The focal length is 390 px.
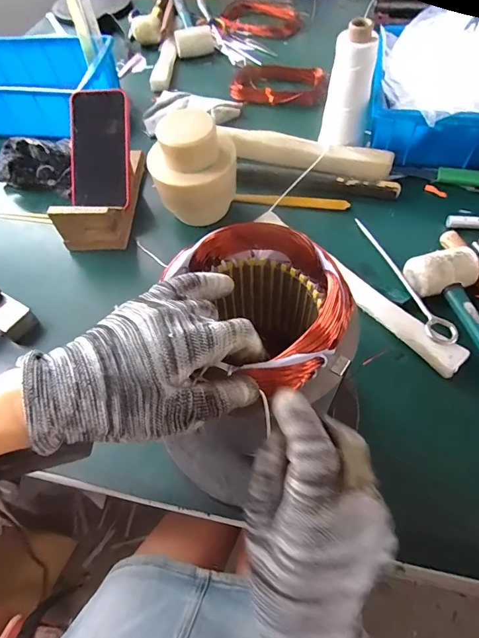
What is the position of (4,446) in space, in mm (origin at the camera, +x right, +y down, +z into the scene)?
(-123, 67, 199)

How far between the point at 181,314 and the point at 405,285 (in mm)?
321

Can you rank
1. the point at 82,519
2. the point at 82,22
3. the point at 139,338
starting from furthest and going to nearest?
the point at 82,519
the point at 82,22
the point at 139,338

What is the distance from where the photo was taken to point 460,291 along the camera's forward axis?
1.418 feet

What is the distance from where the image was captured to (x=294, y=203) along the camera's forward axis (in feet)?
1.876

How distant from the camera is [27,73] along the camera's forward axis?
74.3 centimetres

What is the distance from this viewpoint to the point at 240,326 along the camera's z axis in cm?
22.6

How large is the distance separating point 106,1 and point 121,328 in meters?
1.122

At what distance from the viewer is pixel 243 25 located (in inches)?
34.20

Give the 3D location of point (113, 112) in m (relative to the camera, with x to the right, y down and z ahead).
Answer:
(-0.173, -0.282, 0.534)

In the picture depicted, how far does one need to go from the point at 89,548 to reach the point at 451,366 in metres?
0.969

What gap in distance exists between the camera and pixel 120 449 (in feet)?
1.174

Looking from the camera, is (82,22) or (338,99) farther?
(82,22)

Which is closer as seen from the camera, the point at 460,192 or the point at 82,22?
the point at 460,192

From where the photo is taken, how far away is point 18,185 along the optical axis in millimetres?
599

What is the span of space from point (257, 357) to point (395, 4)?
3.037 feet

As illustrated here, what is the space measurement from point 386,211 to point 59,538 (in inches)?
41.10

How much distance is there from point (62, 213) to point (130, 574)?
0.464m

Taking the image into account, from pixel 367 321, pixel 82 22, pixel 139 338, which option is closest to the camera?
pixel 139 338

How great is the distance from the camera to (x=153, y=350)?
20.6 cm

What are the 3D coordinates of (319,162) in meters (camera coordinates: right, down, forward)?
(0.114, -0.223, 0.560)

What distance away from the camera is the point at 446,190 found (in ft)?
1.853
